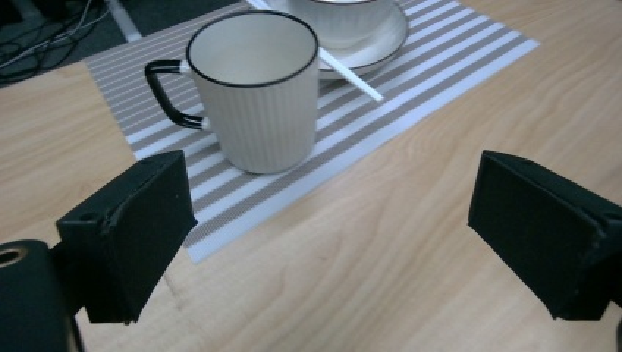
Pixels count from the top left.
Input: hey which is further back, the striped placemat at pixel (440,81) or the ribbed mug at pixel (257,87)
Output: striped placemat
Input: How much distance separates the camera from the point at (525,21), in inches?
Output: 16.0
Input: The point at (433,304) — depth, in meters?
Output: 0.210
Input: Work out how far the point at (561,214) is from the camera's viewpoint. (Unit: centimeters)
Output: 6.7
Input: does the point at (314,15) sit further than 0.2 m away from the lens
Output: Yes.
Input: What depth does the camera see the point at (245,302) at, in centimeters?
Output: 21.2
